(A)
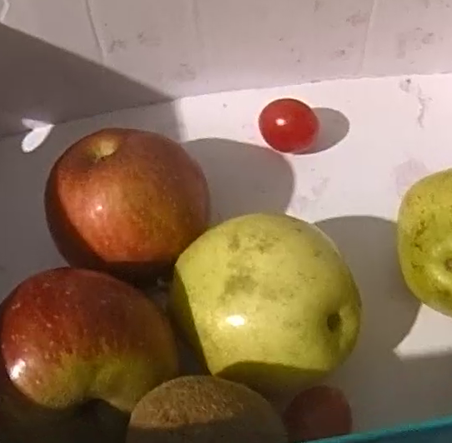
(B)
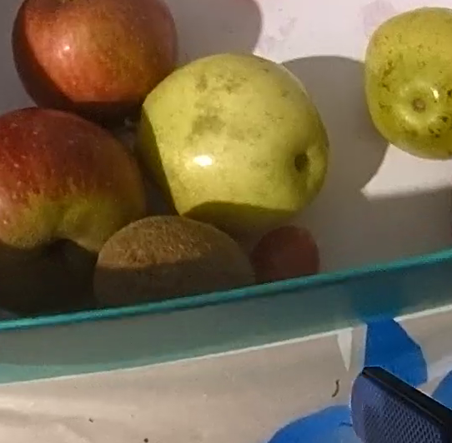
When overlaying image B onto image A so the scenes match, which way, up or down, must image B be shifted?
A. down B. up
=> A
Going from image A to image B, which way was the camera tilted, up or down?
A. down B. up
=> A
